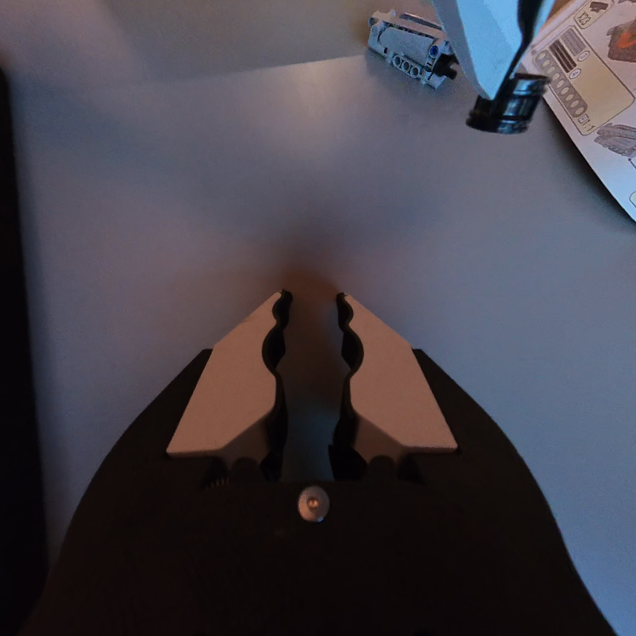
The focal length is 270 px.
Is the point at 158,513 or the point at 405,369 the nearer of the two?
the point at 158,513

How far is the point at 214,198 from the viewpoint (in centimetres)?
16.9

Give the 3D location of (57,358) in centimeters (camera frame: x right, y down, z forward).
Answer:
(-13.7, 2.1, 14.0)

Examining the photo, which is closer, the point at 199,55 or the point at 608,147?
the point at 608,147

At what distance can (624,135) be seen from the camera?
167mm

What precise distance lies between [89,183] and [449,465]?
0.234m

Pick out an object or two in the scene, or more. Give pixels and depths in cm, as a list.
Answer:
- dark strip (14, 344): 13.4 cm
- hub (505, 106): 12.6 cm
- table (206, 172): 17.4 cm
- small grey-white brick assembly (409, 51): 19.4 cm

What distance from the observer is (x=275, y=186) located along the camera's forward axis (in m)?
0.174

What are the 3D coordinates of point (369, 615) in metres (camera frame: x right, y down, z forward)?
(0.007, 0.043, 0.038)

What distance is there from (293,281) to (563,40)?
271mm

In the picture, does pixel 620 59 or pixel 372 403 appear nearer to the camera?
pixel 372 403

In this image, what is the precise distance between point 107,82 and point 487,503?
30.2 cm

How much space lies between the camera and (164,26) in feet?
0.664

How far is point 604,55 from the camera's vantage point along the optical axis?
179 millimetres

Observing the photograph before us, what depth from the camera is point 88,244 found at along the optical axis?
0.513 feet

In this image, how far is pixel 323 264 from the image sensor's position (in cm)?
16.3

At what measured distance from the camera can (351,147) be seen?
0.609 feet

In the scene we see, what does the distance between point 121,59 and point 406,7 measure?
232 millimetres
